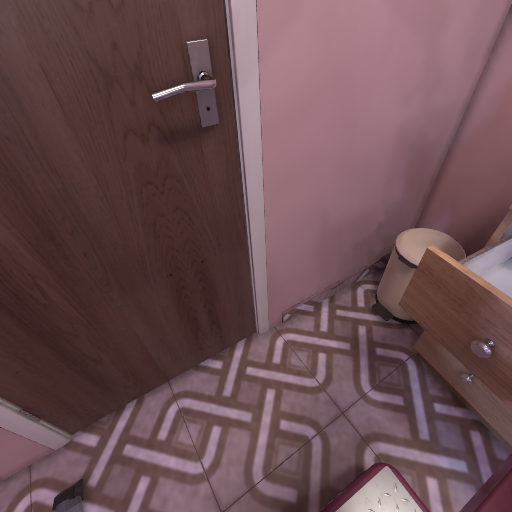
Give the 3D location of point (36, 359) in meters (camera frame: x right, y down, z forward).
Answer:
(-0.582, 0.274, 0.746)

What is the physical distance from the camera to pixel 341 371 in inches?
44.98

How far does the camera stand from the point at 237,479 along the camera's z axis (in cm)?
91.2

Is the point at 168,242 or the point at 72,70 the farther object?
the point at 168,242

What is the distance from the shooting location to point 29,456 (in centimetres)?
94.2

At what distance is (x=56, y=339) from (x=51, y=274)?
0.722ft

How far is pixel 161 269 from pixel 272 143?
0.45 metres

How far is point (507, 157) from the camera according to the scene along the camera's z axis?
3.293 ft

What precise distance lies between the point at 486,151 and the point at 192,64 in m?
1.12

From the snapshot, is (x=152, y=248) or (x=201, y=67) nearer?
(x=201, y=67)

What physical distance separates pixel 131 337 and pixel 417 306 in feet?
2.67

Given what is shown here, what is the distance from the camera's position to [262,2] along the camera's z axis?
0.52 m

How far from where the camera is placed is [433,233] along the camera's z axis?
1.14 metres

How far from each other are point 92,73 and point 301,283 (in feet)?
3.17

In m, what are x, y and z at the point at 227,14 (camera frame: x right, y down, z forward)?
(-0.052, -0.441, 0.514)

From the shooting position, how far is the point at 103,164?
1.822ft

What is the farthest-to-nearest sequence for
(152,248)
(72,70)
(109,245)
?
1. (152,248)
2. (109,245)
3. (72,70)

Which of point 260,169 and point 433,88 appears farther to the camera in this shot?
point 433,88

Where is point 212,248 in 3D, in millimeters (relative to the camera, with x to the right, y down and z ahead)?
(-130, -22, 838)

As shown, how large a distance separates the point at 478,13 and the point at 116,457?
1.80 meters

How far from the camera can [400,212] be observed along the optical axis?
4.226 ft

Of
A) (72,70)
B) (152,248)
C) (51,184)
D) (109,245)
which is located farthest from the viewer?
(152,248)

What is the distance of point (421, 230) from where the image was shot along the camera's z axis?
1.16 meters
